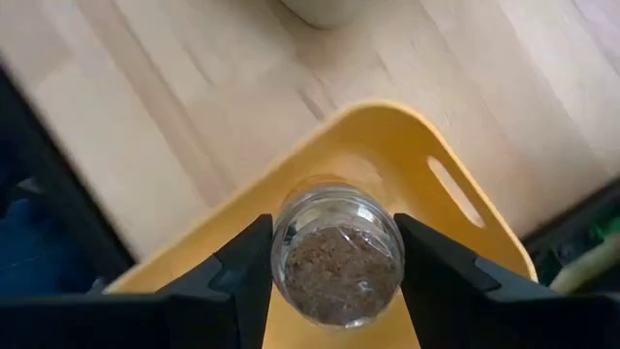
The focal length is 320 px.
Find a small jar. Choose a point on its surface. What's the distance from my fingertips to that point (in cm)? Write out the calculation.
Where the fingertips would meet: at (338, 228), depth ≈ 10.9 cm
Small jar: at (336, 251), depth ≈ 8.2 cm
Forward = object depth − fingertip depth = 8.2 − 10.9 = -2.7 cm
Right of the fingertips ≈ -0.3 cm
Down from the fingertips ≈ 0.1 cm
Straight-line distance = √(forward² + right² + down²) = √((-2.7)² + (-0.3)² + 0.1²) = 2.7 cm
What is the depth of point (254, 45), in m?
0.231
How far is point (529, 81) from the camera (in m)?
0.229
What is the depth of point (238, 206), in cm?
16.3
